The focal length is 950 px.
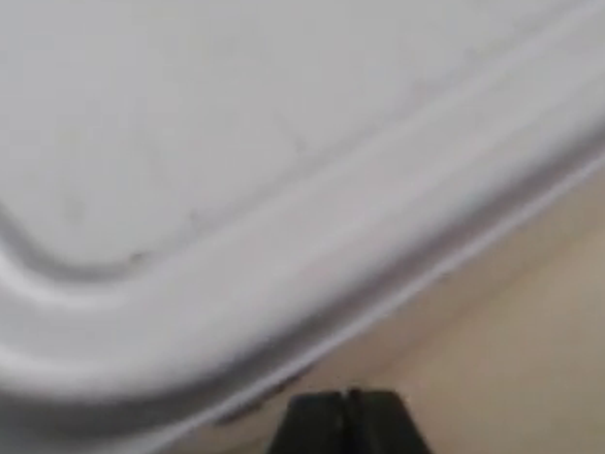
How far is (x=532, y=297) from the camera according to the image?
0.521ft

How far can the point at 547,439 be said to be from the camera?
5.90 inches

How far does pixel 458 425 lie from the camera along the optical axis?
5.97 inches

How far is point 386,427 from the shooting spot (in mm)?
104

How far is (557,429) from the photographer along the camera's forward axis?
150 millimetres

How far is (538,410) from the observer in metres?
0.152

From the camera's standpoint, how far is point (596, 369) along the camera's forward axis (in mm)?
154

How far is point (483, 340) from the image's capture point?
15.7 cm

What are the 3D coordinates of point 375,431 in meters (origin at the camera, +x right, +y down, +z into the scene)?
(0.008, 0.022, 0.103)

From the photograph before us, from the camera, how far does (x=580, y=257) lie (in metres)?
0.161
